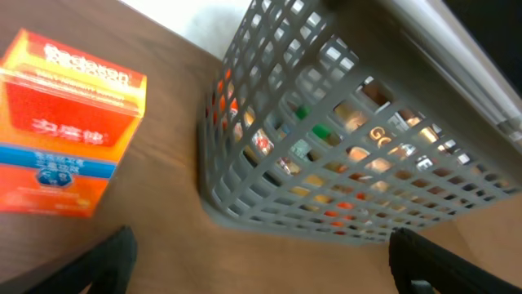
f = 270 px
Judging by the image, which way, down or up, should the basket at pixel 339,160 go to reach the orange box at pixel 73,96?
Up.
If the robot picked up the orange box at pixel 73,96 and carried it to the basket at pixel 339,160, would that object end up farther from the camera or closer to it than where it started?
Farther.
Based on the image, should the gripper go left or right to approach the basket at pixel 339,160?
Right.
